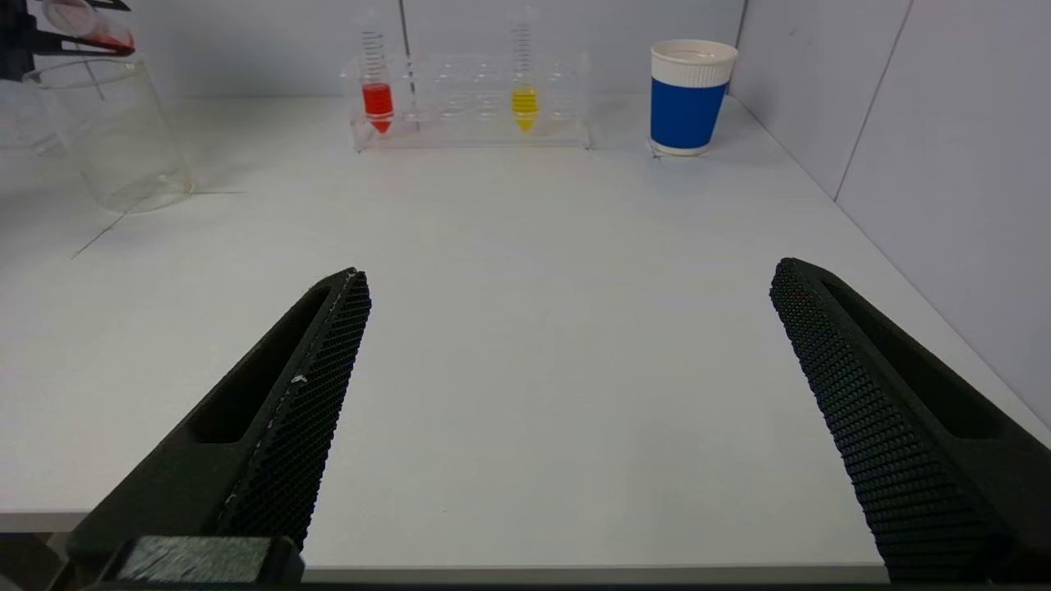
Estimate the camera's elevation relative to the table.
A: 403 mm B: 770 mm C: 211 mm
C
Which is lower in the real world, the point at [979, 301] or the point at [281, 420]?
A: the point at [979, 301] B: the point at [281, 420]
A
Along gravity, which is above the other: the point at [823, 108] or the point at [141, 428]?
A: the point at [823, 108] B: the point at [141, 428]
A
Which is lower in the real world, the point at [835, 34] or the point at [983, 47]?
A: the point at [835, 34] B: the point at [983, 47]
A
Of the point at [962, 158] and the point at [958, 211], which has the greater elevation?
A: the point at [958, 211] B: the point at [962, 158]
B
